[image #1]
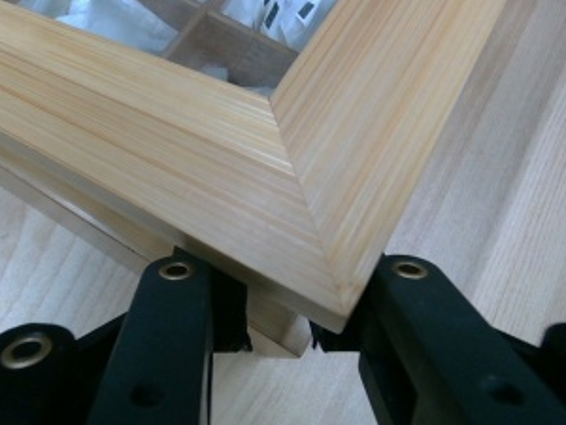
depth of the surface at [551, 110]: 9.4 inches
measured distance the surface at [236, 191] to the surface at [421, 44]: 2.0 inches
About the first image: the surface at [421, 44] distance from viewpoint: 3.6 inches
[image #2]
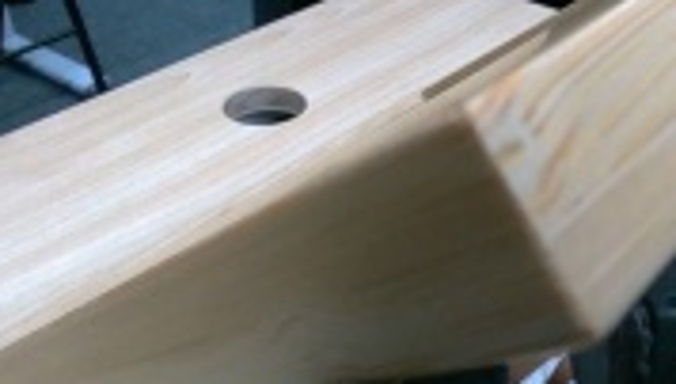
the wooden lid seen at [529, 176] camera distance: 1.9 inches
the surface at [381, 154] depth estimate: 2.0 inches
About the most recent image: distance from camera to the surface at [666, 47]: 2.3 inches
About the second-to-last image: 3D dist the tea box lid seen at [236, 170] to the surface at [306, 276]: 1.0 inches
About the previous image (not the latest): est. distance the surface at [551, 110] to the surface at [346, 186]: 8.4 inches
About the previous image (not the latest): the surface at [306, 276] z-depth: 2.9 inches
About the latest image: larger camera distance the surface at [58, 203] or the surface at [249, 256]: the surface at [58, 203]
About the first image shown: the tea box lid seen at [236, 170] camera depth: 3.1 inches
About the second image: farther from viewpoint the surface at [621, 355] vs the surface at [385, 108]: the surface at [385, 108]
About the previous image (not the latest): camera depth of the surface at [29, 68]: 3.4 inches
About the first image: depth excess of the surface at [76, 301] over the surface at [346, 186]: 3.4 inches
